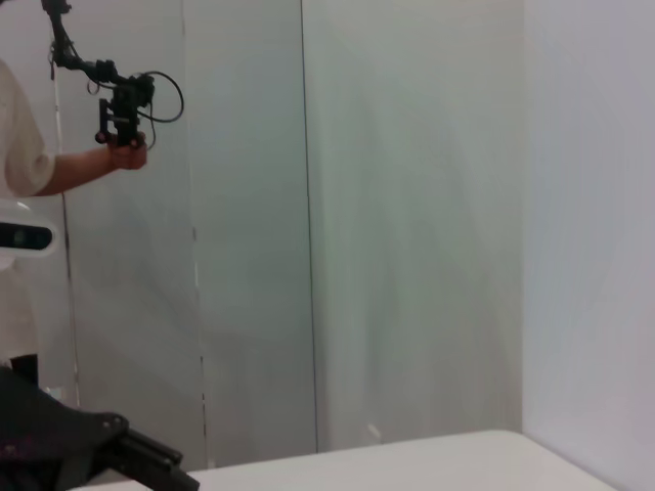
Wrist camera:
Measured in 3D, the distance from the person at (x=32, y=184) to the spot at (x=340, y=105) is 67 cm.
The camera is separated from the spot at (x=18, y=60) by 142 cm.
The depth of the spot at (x=338, y=212) is 149 cm.
The z-distance from the camera to the spot at (x=529, y=215) is 74 cm.
The z-distance from the camera to the person at (x=32, y=184) is 105 cm.
In camera coordinates, the spot at (x=315, y=214) has a depth of 164 cm.
